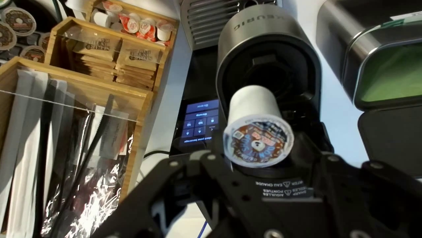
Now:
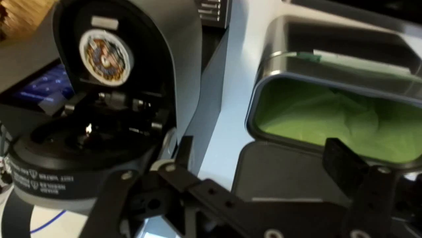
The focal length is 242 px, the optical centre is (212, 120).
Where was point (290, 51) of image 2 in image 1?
[369, 26]
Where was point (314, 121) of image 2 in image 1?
[404, 76]
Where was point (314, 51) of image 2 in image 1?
[391, 17]
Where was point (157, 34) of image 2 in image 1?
[310, 53]
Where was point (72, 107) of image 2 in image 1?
hidden
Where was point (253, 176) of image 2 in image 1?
[381, 141]
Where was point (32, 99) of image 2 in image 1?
[197, 143]
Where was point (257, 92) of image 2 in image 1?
[361, 72]
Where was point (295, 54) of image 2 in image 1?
[379, 26]
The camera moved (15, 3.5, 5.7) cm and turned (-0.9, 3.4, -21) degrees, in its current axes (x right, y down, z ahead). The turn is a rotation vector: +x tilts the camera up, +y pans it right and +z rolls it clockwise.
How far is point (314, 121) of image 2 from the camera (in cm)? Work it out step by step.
Match in image 1: (404, 76)
Lens distortion: small
Without the rotation = (404, 76) rotated by (0.9, -3.4, 21) degrees = (385, 140)
Disparity in x = 385 - 314 = 71 px
Pixels from centre = 385 - 212 = 173 px
Depth = (focal length * move right - pixels from centre * move ahead) / disparity = (242 * 15 - 173 * 5.7) / 71 = (3630 - 986.1) / 71 = 2643.9 / 71 = 37.2 cm
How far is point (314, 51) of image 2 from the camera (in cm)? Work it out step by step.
Match in image 1: (391, 17)
Lens distortion: small
Without the rotation = (391, 17) rotated by (0.9, -3.4, 21) degrees = (395, 83)
Disparity in x = 395 - 314 = 81 px
Pixels from centre = 395 - 212 = 183 px
Depth = (focal length * move right - pixels from centre * move ahead) / disparity = (242 * 15 - 183 * 5.7) / 81 = (3630 - 1043.1) / 81 = 2586.9 / 81 = 31.9 cm
